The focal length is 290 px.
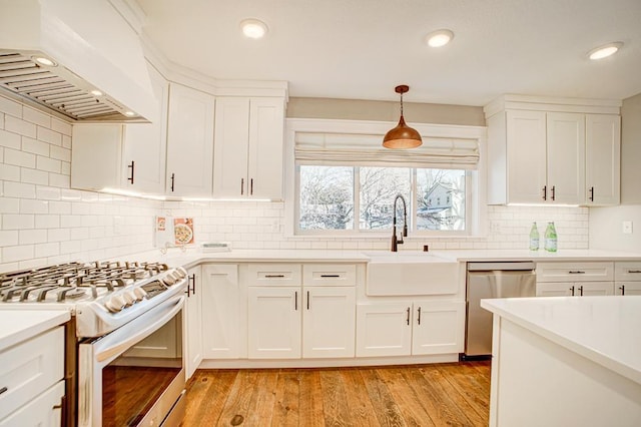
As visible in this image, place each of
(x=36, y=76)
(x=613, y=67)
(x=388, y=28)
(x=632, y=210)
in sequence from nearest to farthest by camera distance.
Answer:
(x=36, y=76), (x=388, y=28), (x=613, y=67), (x=632, y=210)

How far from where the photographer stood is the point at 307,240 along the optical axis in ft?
9.17

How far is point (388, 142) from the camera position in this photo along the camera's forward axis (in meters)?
2.41

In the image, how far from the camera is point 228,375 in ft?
7.14

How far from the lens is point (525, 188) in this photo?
8.98ft

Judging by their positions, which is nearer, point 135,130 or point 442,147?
point 135,130

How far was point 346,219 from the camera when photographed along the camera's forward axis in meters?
2.97

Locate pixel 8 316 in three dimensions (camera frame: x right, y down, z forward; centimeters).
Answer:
(-97, 32, 90)

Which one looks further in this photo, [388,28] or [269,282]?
[269,282]

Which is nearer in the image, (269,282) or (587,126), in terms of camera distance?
(269,282)

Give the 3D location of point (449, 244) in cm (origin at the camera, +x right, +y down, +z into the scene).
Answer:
(130, 31, 292)

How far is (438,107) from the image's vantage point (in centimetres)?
297

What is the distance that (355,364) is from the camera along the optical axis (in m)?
2.33

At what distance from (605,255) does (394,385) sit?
2230 mm

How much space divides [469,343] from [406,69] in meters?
2.28

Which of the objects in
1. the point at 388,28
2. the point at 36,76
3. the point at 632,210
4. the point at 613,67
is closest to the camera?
the point at 36,76

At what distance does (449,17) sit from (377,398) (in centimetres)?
243

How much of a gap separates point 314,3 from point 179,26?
879mm

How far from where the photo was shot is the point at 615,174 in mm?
2814

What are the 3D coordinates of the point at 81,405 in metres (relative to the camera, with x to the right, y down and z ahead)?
(-0.78, 0.63, 0.95)

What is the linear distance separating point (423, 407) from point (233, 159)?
90.0 inches

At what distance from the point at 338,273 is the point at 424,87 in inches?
71.9

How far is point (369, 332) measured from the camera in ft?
7.53
